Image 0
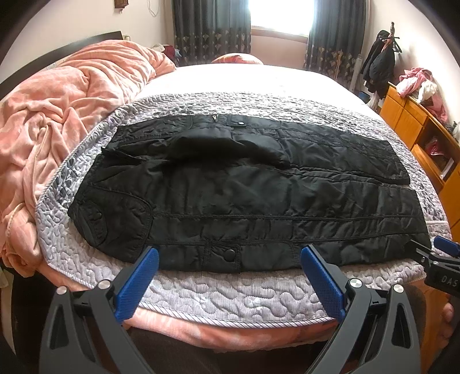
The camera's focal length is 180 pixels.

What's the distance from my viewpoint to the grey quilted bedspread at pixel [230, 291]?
21.8 centimetres
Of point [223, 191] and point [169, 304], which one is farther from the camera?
Point [223, 191]
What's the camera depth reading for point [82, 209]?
26.5 centimetres
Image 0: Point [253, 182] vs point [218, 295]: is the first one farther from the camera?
Yes
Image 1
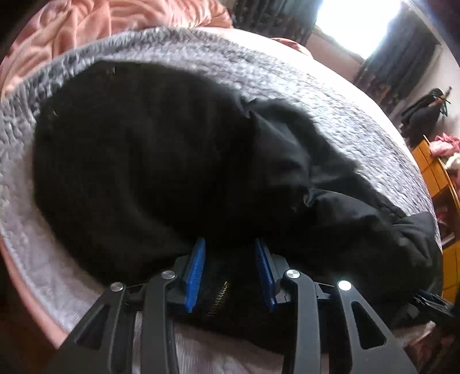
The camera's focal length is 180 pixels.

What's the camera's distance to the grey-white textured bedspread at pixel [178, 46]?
28.8 centimetres
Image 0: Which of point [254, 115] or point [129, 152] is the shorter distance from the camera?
Point [129, 152]
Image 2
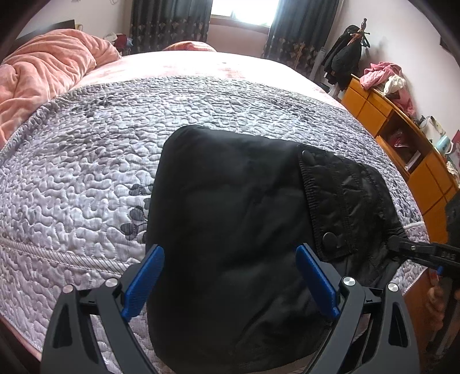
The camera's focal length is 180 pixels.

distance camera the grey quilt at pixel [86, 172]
22.7 centimetres
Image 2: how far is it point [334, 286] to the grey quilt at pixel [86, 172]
34.5 centimetres
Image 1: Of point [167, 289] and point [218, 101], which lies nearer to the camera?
Point [167, 289]
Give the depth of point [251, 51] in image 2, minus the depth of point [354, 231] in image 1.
218.3 centimetres
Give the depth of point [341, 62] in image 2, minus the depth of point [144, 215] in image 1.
140.9 centimetres
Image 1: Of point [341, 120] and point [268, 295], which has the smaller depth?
Point [268, 295]
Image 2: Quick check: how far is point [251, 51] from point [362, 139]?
285.1 centimetres
